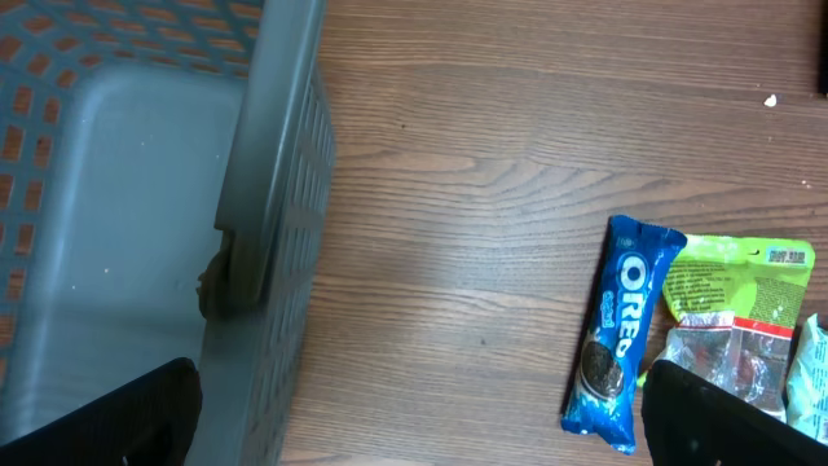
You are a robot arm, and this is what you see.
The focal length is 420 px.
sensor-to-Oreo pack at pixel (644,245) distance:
36 cm
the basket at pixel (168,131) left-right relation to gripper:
left
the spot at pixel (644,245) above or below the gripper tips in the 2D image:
above
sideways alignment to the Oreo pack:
20 cm to the right
